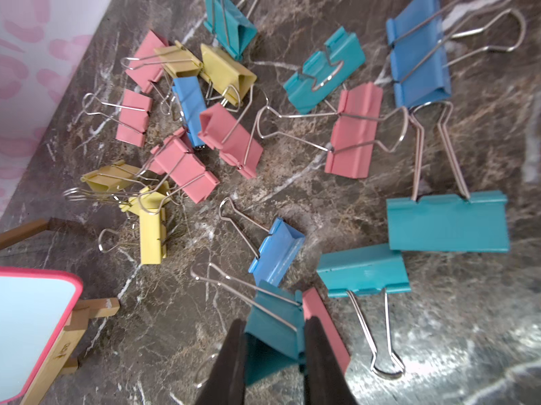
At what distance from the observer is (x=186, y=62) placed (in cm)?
20.1

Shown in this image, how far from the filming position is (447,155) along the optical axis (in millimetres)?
133

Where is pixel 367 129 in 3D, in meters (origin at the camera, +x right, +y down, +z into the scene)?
(0.058, -0.041, 0.136)

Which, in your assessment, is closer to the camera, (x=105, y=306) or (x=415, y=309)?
(x=415, y=309)

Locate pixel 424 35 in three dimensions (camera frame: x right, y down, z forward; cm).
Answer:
(8.3, -8.4, 12.2)

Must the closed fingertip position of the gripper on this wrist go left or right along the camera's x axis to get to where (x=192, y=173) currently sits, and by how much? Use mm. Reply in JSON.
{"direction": "left", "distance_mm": 69}

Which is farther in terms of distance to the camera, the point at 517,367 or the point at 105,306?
the point at 105,306

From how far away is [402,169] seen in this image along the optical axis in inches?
5.64

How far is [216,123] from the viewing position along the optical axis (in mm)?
150

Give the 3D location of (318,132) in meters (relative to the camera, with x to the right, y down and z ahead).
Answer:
(0.035, -0.048, 0.166)

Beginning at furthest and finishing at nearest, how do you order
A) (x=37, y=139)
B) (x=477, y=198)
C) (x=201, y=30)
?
(x=37, y=139) → (x=201, y=30) → (x=477, y=198)

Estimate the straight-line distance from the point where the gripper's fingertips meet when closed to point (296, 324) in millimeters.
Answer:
15

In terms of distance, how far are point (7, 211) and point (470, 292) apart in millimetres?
742

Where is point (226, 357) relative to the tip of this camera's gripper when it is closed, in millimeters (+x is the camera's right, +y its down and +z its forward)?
(-14, -5, -24)

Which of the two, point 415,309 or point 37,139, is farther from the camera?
point 37,139

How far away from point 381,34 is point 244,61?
0.343 feet

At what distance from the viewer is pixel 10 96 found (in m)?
0.347

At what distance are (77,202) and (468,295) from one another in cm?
44.7

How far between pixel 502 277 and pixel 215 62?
0.232 m

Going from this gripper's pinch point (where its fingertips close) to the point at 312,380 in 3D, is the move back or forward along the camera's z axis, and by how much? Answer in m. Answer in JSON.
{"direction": "back", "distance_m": 0.030}

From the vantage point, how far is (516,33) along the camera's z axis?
4.65 inches

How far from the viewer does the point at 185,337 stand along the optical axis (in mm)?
234

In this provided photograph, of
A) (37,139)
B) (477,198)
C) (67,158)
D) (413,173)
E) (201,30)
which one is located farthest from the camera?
(37,139)

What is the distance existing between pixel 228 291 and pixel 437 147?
18.8cm

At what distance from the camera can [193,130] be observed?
0.191 m

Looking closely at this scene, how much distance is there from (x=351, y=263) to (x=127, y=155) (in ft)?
0.892

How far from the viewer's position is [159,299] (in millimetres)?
252
